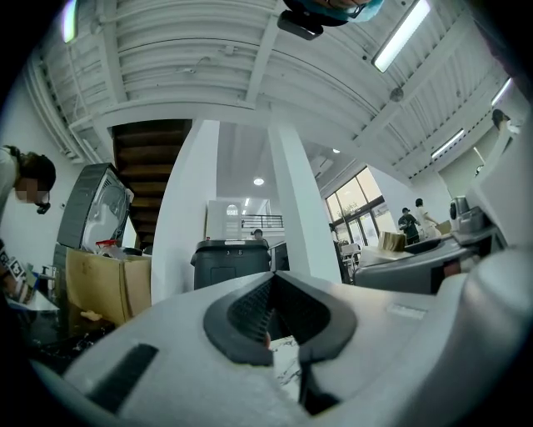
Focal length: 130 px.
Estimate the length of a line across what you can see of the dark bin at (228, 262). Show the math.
Actual span ≈ 53.4 cm
Edge pixels: (193, 266), (268, 247)
Span in the image = √((268 − 193)² + (266 − 247)²) = 77 px
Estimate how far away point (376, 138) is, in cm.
174.2
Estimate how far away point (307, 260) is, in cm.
61.0
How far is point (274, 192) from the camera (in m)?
6.595
